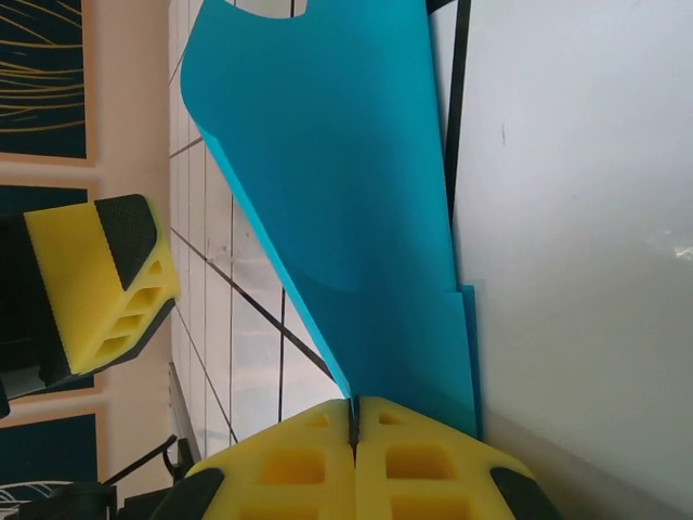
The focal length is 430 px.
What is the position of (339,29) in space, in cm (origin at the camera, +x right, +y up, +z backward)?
(-0.1, 5.0, -9.0)

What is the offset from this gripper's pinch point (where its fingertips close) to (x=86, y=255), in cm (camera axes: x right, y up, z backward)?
(-8.3, 3.7, -3.9)

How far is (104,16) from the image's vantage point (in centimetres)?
58.8

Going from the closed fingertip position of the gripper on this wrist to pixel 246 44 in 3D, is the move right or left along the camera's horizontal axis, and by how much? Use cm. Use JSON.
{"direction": "left", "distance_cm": 2.2}

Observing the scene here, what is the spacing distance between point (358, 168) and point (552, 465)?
0.06 meters

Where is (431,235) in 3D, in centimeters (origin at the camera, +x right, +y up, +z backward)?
(1.7, 0.6, -8.6)

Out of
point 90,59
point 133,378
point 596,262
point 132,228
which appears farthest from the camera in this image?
point 133,378

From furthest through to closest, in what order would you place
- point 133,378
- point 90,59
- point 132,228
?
point 133,378, point 90,59, point 132,228

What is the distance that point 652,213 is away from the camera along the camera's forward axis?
0.06 m

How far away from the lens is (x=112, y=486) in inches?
16.40

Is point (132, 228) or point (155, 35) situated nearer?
point (132, 228)

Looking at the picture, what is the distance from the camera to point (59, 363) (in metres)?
0.14

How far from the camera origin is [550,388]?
6.9 centimetres

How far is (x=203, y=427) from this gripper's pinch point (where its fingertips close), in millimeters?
360

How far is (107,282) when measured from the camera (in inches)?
5.07

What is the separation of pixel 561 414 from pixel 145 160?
2.225 feet

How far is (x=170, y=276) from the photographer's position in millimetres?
136

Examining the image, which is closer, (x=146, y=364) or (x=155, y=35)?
(x=155, y=35)

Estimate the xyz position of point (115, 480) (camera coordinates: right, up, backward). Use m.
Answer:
(-0.245, -0.229, -0.450)

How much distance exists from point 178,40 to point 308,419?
0.55 m

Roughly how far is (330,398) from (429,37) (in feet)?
0.36

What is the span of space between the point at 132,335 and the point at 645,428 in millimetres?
145

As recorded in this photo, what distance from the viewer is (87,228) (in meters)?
0.13

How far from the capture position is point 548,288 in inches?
2.70

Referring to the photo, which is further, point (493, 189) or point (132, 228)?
point (132, 228)

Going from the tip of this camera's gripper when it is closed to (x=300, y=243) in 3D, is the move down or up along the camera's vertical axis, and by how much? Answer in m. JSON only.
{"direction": "up", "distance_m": 0.039}

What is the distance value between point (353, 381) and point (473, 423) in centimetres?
2.5
